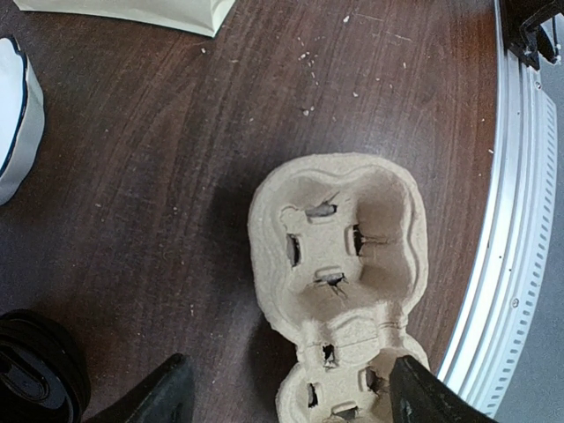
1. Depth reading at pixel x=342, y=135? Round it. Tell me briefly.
Its depth is about 21 cm.
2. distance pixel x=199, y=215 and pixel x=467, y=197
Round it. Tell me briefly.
About 22 cm, straight-line.
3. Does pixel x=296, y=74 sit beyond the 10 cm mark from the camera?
Yep
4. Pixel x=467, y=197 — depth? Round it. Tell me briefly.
Roughly 23 cm from the viewpoint.
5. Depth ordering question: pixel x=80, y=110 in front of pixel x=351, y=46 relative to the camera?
Yep
